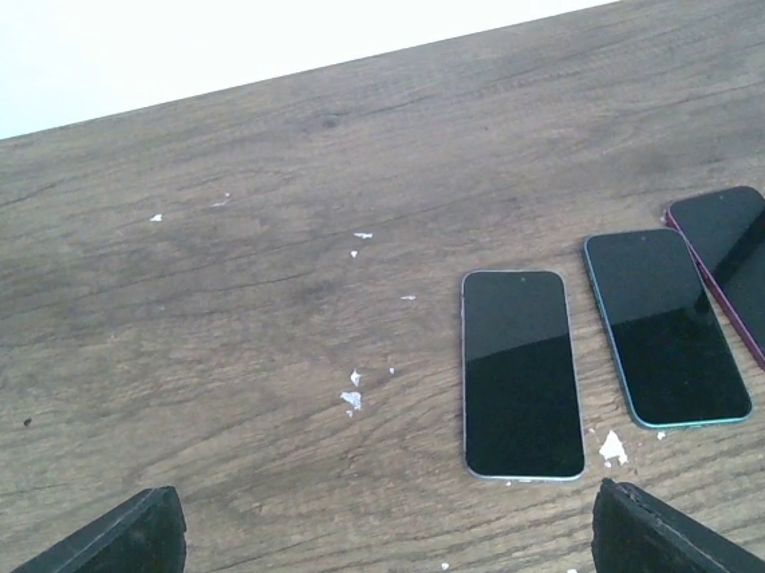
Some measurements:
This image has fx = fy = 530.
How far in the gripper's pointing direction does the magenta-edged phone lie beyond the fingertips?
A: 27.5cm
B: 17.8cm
A: 27.5cm

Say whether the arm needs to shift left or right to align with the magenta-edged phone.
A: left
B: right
B: right

